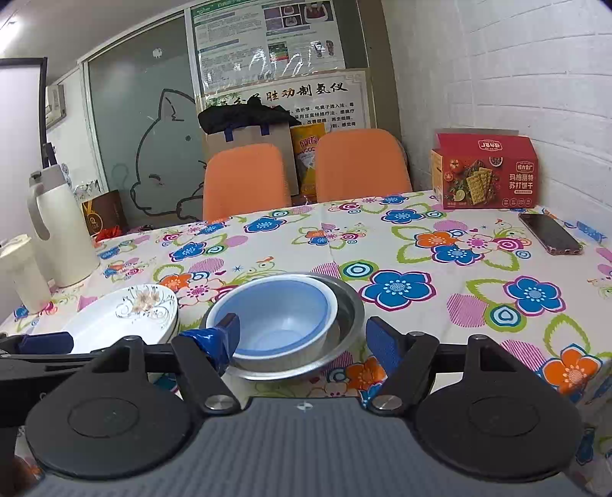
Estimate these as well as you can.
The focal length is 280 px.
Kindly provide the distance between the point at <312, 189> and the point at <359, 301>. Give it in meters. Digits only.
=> 1.198
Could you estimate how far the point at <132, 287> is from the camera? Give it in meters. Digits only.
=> 0.322
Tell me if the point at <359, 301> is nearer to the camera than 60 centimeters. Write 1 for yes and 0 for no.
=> 1
